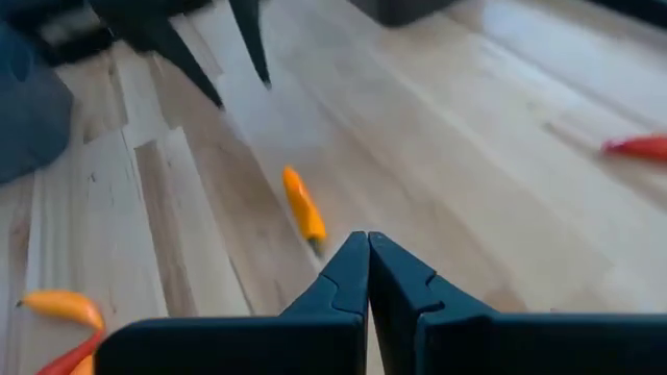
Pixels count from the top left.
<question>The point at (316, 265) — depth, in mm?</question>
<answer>199 mm</answer>
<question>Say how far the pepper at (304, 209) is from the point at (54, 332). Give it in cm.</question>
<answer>16.8 cm</answer>
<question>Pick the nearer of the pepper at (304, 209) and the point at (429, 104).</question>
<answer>the pepper at (304, 209)</answer>
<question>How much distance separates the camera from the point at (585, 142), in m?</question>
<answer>0.214 m</answer>
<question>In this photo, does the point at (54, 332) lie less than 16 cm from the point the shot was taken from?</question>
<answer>no</answer>
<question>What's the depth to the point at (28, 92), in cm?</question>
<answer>28.0 cm</answer>
